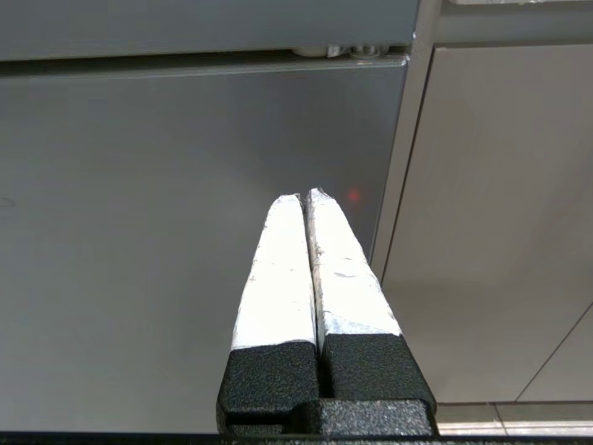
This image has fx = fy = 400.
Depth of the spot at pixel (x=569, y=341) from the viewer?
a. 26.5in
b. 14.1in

a

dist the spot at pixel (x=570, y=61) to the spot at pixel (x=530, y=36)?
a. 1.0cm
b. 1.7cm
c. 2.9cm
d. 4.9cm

d

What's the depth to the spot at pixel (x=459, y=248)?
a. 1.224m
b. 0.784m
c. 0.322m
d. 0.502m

d

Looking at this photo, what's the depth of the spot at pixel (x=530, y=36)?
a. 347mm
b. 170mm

a

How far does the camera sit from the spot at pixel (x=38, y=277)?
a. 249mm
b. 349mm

b

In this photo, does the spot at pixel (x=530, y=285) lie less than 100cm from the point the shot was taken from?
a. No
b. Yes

b

